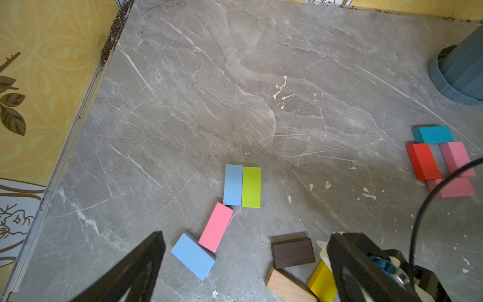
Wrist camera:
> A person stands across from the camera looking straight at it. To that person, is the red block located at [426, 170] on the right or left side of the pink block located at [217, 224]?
left
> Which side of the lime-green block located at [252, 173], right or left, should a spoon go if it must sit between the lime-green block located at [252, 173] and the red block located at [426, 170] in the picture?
right
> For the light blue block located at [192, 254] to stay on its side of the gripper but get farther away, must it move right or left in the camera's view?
left
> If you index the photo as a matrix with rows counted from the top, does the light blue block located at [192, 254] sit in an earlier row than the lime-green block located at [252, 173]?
no
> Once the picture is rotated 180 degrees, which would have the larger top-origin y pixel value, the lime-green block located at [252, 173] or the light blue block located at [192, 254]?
the lime-green block
